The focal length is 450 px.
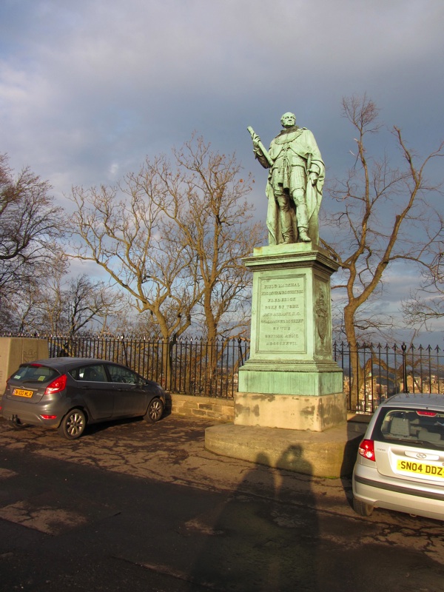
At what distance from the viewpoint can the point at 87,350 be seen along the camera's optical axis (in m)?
14.1

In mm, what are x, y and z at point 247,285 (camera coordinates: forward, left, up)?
(24031, -1350, 567)

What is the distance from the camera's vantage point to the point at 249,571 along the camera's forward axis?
3564mm

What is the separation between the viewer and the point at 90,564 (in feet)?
11.7

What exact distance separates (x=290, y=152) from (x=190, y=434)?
5955 millimetres

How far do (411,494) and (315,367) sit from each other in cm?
321

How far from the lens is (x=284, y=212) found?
892cm

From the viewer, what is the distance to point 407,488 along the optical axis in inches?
174

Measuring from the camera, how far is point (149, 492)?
5527 millimetres

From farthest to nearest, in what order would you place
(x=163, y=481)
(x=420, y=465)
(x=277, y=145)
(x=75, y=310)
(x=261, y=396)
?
1. (x=75, y=310)
2. (x=277, y=145)
3. (x=261, y=396)
4. (x=163, y=481)
5. (x=420, y=465)

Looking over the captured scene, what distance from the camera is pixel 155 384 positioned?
11.0m

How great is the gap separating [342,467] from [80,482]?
357cm

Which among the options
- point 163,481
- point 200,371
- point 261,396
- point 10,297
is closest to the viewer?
point 163,481

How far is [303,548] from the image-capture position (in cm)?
405

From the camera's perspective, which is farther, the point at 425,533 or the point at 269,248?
the point at 269,248

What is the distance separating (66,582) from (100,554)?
0.49 m

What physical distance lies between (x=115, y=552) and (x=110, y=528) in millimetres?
560

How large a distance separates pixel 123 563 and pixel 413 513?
8.98 feet

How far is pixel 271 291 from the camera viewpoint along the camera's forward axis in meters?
8.27

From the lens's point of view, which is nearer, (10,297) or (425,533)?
(425,533)

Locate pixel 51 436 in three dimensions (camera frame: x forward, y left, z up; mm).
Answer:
(8773, 3292, -2706)

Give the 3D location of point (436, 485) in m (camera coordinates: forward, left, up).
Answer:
(4.29, -2.03, -1.79)
